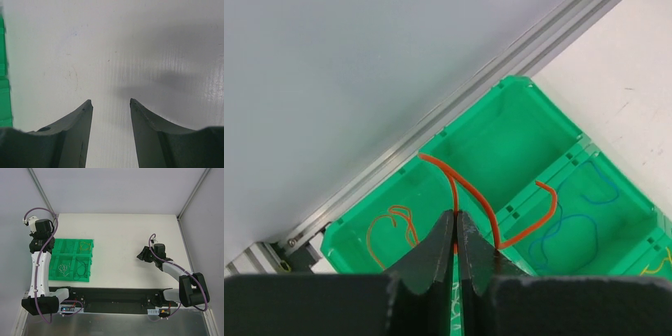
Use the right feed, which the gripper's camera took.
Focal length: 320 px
**Question:** 23 centimeters — is the green tray at (523, 85) closer than that to the camera?
Options: No | Yes
**Answer:** No

**Question:** Report the depth value at pixel (240, 221).
Options: 21.9 centimeters | 12.8 centimeters | 37.6 centimeters
**Answer:** 37.6 centimeters

**Question:** How far does the green tray at (523, 85) sit from the aluminium frame post at (539, 48)?
Options: 34.5 centimeters | 12.2 centimeters | 20.5 centimeters
**Answer:** 12.2 centimeters

